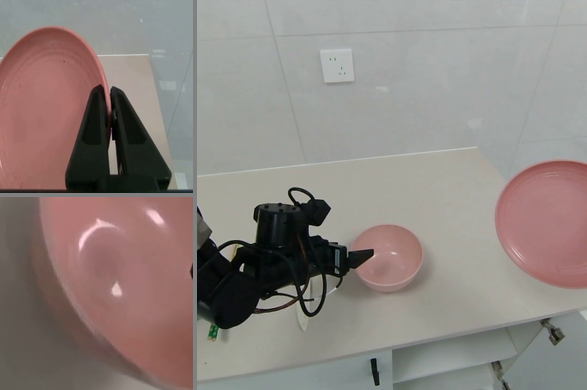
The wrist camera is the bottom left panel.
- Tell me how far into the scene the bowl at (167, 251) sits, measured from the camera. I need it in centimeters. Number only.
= 23.5
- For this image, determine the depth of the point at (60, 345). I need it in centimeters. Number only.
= 20.5
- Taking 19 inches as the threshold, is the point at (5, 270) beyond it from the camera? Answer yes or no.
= no
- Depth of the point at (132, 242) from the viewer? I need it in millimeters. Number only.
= 234
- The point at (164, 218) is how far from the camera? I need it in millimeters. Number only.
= 233
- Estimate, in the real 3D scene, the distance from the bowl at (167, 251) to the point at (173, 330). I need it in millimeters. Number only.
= 58
